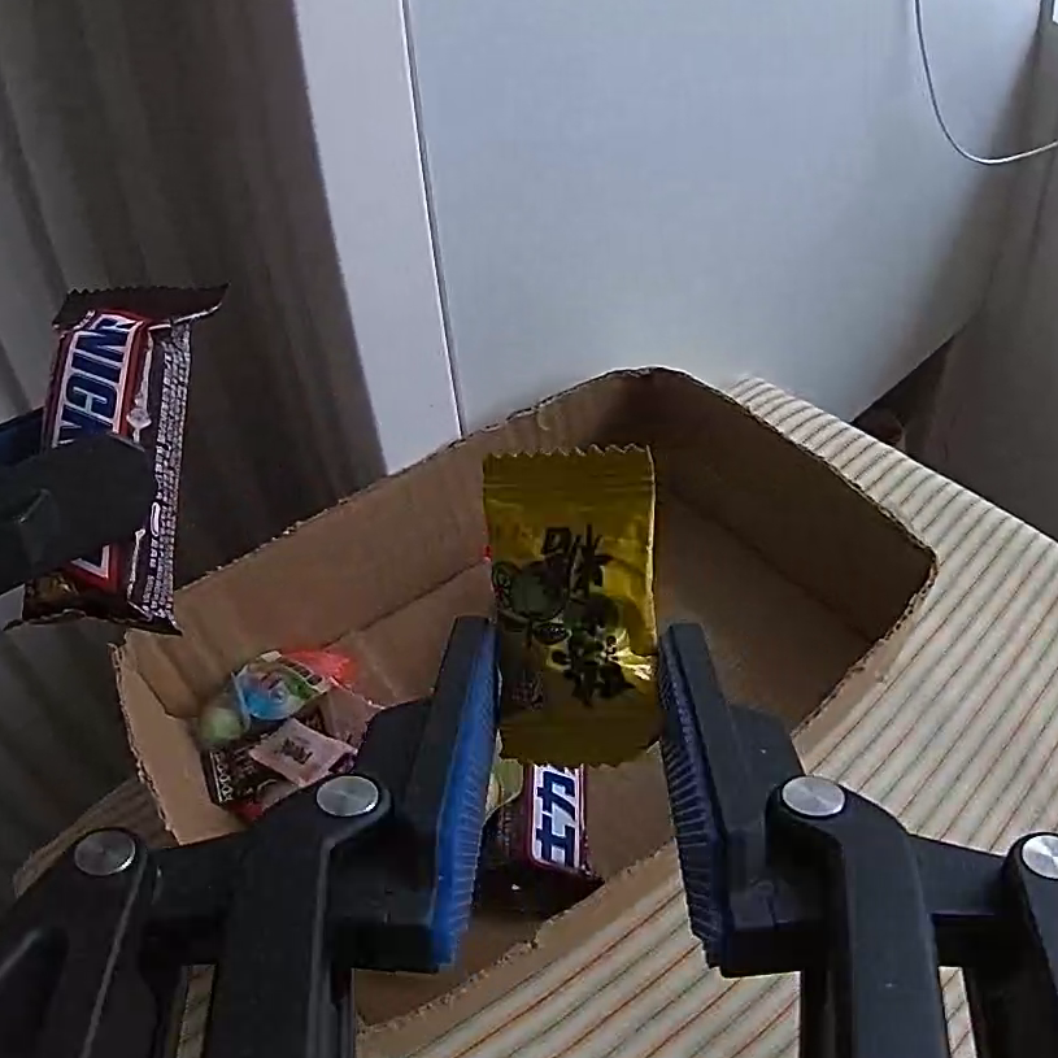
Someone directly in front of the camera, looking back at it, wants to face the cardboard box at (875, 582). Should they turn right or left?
left
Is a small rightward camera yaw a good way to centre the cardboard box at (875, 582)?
yes
